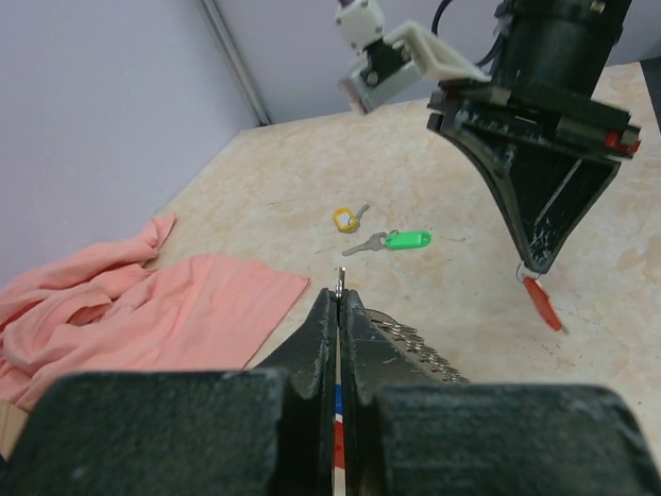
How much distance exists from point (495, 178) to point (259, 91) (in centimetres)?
76.0

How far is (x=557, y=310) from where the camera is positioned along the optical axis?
31.5 centimetres

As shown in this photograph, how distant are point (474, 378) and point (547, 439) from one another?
0.959 ft

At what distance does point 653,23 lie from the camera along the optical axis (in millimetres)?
569

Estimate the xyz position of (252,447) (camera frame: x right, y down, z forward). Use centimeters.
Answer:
(-0.6, 1.5, 3.2)

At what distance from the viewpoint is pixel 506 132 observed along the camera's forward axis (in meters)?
0.214

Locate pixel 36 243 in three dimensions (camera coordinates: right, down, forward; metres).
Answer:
(-0.394, -0.006, 0.559)

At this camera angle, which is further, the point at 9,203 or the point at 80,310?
the point at 9,203

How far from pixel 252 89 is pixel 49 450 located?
93.2cm

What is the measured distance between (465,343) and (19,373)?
445mm

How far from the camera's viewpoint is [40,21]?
0.555 meters

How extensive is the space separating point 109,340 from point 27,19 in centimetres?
43.9

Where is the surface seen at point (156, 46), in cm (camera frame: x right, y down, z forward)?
(-29.6, -34.5, 70.8)

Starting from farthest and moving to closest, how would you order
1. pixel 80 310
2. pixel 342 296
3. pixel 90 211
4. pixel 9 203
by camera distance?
pixel 90 211 > pixel 9 203 > pixel 80 310 > pixel 342 296

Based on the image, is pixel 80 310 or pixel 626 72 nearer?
pixel 80 310

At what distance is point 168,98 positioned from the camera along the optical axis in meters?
0.733

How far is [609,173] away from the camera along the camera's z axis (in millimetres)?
227

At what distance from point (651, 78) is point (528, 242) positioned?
438 mm

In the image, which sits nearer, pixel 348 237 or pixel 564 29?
pixel 564 29

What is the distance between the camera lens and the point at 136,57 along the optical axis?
67.5cm

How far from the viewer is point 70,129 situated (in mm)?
592

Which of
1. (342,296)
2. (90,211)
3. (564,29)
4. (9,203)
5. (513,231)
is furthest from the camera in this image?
(90,211)

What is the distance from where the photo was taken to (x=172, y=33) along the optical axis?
734mm
